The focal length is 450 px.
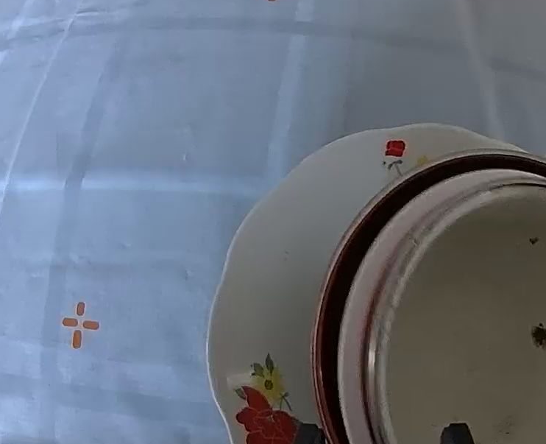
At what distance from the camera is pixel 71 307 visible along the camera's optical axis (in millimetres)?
204

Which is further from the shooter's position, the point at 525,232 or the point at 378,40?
the point at 378,40

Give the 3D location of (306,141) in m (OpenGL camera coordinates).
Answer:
(0.016, 0.041, -0.225)

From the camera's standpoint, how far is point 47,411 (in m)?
0.19

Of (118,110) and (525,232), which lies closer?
(525,232)

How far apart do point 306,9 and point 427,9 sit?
7.5cm

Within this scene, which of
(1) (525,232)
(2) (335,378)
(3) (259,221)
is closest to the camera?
(2) (335,378)

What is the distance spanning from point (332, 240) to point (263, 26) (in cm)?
15.0

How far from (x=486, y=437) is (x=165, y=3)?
0.965 ft

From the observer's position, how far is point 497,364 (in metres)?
0.14

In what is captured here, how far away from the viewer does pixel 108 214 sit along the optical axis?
217 mm

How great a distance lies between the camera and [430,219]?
110 mm

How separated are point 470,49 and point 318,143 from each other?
117 mm

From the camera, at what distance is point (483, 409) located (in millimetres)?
138

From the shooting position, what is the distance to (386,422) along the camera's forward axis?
9.2 cm

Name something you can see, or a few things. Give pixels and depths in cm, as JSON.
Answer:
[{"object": "white floral plate", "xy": [270, 314], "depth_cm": 16.1}]

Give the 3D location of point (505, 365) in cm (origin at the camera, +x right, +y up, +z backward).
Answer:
(8.3, -5.0, -14.1)

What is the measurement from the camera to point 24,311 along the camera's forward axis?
205 millimetres
